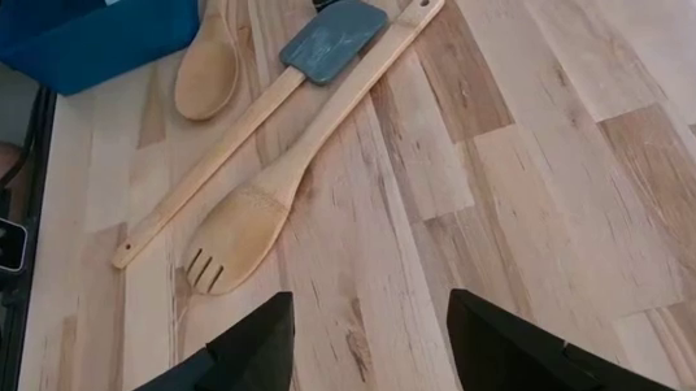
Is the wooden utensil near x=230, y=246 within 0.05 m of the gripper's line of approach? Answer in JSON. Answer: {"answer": false}
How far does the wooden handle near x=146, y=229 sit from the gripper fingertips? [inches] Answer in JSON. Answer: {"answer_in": 11.2}
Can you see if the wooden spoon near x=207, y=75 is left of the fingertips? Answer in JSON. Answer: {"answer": true}
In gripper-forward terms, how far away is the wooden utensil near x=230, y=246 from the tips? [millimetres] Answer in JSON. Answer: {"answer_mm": 182}
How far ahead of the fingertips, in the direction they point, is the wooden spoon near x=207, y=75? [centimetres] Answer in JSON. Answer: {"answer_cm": 31.3}
